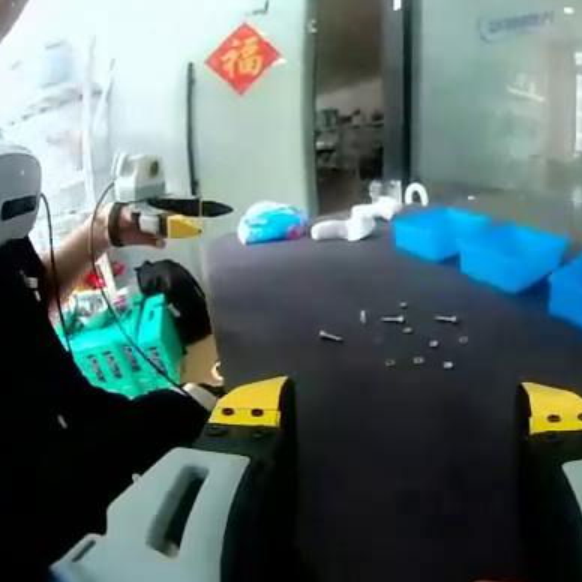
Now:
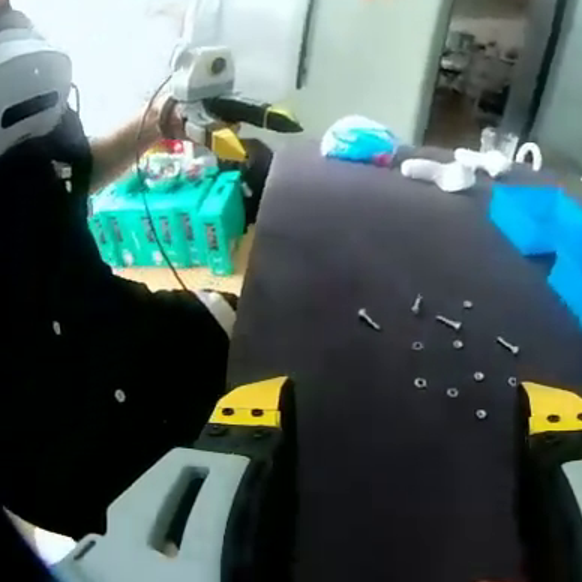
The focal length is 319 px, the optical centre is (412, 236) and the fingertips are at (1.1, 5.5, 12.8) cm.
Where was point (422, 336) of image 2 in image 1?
[377, 334]
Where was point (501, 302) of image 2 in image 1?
[430, 297]
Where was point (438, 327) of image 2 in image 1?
[387, 325]
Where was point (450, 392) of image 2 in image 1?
[416, 360]
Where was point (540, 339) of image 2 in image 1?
[472, 310]
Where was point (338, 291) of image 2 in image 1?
[298, 327]
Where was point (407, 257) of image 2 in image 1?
[342, 290]
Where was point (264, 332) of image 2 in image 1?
[250, 368]
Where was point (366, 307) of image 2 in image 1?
[325, 329]
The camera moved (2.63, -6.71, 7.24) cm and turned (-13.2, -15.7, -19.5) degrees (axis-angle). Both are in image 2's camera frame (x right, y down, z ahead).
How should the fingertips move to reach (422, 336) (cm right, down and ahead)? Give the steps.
Same point in image 1: (377, 334)
Lens distortion: small
Corrected for the turn = (377, 334) rotated by (13.2, 15.7, 19.5) degrees = (446, 257)
Parallax in y = 257 - 336 = -79 px
Pixels from centre = 257 - 236 = 21 px
Depth = (focal length * move down - pixels from centre * move ahead) / parallax = (319 * (-6.71) - 21 * 7.24) / (-79) = (-2140.49 - 152.04) / (-79) = -2292.53 / (-79) = 29.0 cm
Right of the camera: about 0.9 cm
Down from the camera: about 9.5 cm
Offset = (right, down, depth) - fingertips = (0.9, 9.5, 29.0) - (1.1, 5.5, 12.8) = (-0.2, 4.0, 16.2) cm
Between the fingers? no
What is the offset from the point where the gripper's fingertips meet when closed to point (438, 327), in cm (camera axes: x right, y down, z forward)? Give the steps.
Same point in image 1: (387, 325)
Lens distortion: small
Corrected for the turn = (387, 325) rotated by (13.2, 15.7, 19.5) degrees = (458, 252)
Parallax in y = 252 - 327 = -75 px
Pixels from centre = 252 - 236 = 16 px
Depth = (focal length * move down - pixels from centre * move ahead) / parallax = (319 * (-6.71) - 16 * 7.24) / (-75) = (-2140.49 - 115.84) / (-75) = -2256.33 / (-75) = 30.1 cm
Right of the camera: about 2.6 cm
Down from the camera: about 8.9 cm
Offset = (right, down, depth) - fingertips = (2.6, 8.9, 30.1) - (1.1, 5.5, 12.8) = (1.5, 3.4, 17.3) cm
Between the fingers? no
